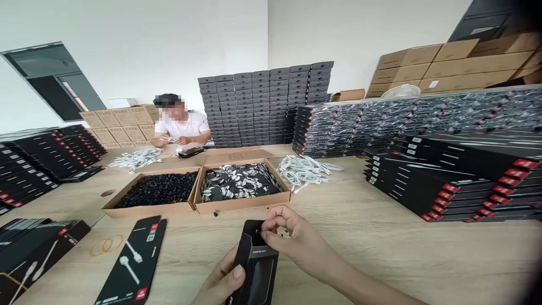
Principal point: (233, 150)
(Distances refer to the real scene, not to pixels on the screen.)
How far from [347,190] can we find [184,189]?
62.3 centimetres

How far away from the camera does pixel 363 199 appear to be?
44.4 cm

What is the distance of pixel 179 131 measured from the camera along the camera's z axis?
4.223 ft

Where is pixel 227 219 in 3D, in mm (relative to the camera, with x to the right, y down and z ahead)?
(-19, 285, 422)

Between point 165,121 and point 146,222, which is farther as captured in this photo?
point 165,121

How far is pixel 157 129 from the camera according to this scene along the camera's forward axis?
1.241m

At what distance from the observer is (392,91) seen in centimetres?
178.5

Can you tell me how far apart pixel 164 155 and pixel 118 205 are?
574 mm

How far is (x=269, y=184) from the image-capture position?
1.719 ft

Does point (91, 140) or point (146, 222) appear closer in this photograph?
point (146, 222)

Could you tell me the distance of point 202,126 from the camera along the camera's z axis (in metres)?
1.244

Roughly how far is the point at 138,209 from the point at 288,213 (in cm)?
45.9

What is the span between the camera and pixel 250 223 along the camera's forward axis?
229 mm

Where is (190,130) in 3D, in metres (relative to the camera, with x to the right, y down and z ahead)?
(-0.413, -0.253, 1.290)

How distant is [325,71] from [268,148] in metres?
0.598

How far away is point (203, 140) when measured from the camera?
111.9 cm

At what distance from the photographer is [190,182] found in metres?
0.593

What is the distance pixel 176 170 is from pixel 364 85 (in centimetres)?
430.9

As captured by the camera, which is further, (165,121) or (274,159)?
(165,121)

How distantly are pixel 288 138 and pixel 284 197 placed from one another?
65.4 centimetres

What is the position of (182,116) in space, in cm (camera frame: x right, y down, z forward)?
(-42.6, -37.6, 112.5)

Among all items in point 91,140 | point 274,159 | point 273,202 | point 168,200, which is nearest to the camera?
point 273,202

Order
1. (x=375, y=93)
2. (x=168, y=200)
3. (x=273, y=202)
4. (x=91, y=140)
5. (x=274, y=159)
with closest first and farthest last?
(x=273, y=202), (x=168, y=200), (x=274, y=159), (x=91, y=140), (x=375, y=93)
